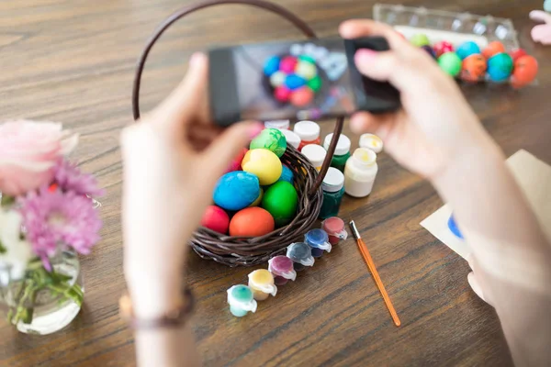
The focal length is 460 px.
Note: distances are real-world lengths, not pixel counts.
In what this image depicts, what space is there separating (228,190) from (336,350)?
11.1 inches

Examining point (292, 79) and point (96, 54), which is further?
point (96, 54)

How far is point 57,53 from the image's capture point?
1.07 meters

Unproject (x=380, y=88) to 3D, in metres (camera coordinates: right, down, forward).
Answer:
(0.13, -0.12, 0.58)

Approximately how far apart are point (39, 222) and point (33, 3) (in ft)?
3.26

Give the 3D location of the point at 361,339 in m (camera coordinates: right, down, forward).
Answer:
(0.12, 0.22, 0.65)

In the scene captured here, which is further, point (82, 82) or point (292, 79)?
point (82, 82)

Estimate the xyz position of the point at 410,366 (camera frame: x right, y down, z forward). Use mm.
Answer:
(182, 248, 627)

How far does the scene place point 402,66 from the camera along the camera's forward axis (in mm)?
541

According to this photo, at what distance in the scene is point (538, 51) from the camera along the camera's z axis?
50.1 inches

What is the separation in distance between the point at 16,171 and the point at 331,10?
1.05 meters

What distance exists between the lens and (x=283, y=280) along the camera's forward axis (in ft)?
2.30

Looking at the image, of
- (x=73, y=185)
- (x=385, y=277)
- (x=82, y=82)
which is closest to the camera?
(x=73, y=185)

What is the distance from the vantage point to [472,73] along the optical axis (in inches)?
43.6

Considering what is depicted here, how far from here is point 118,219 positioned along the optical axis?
764 millimetres

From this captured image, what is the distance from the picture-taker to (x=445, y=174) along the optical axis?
1.83 ft

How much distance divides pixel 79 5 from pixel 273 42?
2.87ft

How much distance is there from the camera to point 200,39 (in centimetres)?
117

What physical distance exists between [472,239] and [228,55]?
37 centimetres

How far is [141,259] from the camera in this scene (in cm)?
43

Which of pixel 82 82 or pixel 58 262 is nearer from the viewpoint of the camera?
pixel 58 262

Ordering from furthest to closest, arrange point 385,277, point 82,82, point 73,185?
point 82,82 → point 385,277 → point 73,185

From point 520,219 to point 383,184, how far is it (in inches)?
14.0
